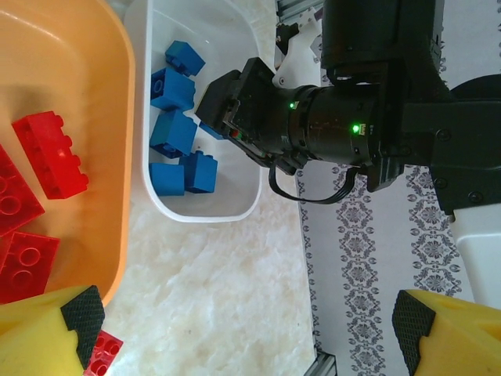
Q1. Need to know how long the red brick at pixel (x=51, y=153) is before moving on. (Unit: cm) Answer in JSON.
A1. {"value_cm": 6.4}

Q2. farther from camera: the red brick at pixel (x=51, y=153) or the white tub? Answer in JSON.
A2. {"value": "white tub"}

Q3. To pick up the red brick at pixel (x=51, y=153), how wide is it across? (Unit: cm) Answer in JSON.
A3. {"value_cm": 3.3}

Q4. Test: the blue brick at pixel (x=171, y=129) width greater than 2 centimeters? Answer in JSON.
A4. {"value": true}

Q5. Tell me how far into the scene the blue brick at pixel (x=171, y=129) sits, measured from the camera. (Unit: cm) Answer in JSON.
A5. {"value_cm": 31.1}

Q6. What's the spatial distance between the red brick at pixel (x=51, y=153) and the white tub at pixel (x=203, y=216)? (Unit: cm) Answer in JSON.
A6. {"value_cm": 13.7}

